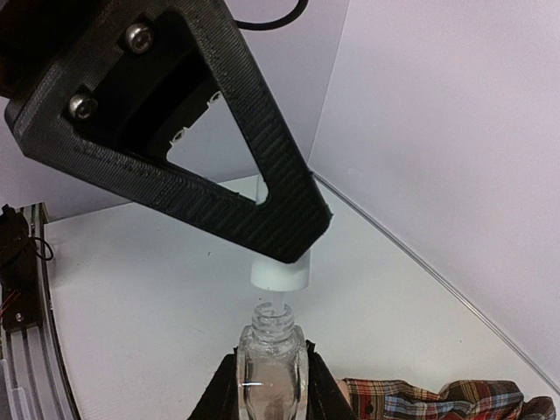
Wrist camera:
Input: Which is further off, the surface at 111,346 or the surface at 479,236? Answer in a sentence.
Output: Between the surface at 111,346 and the surface at 479,236, the greater distance from the camera belongs to the surface at 479,236.
Input: From this vantage point, how far off is the surface at 438,77? Answer in centimeters. A rough figure will do. Answer in a sentence.
Output: The camera is separated from the surface at 438,77 by 55 cm.
Input: Judging by depth only, is the surface at 494,178 nearer to the viewer than the surface at 253,41? Reply YES or NO.
Output: YES
